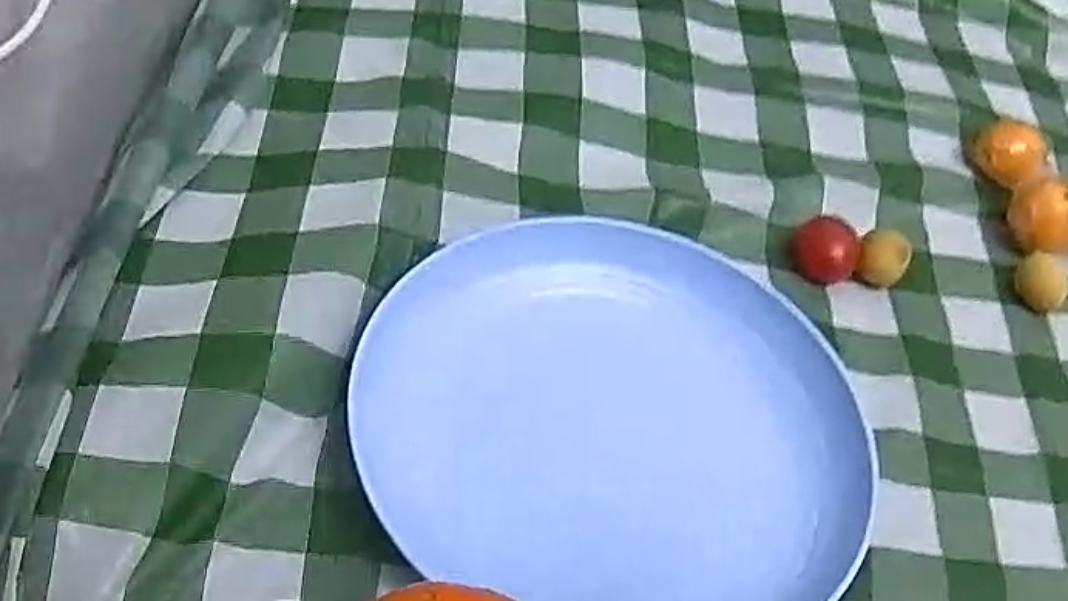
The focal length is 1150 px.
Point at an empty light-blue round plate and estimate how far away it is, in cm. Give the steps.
Location: (488, 465)
Edge pixels: (368, 324), (867, 546)
Span in the image = √((867 - 368)² + (546 - 324)²) = 546 px
Physical span ≈ 19.7 cm
Depth = focal length × physical span / span in the image = 1150 × 19.7 / 546 = 41.5 cm
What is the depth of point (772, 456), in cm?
42.4
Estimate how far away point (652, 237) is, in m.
0.463
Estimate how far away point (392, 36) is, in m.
0.555
